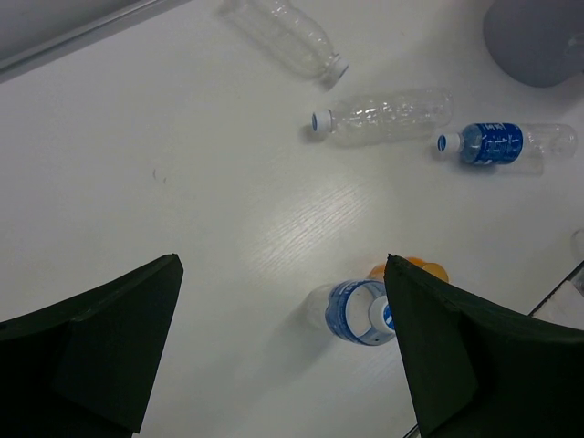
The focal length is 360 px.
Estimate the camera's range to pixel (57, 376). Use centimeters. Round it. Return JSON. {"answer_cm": 7}
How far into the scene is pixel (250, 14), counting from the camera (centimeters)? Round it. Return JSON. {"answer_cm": 56}
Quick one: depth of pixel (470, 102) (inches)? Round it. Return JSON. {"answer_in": 24}
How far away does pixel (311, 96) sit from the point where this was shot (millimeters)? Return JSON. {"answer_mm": 552}
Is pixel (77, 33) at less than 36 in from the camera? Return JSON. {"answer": true}
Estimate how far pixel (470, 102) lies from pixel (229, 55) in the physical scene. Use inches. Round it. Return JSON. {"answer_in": 16}
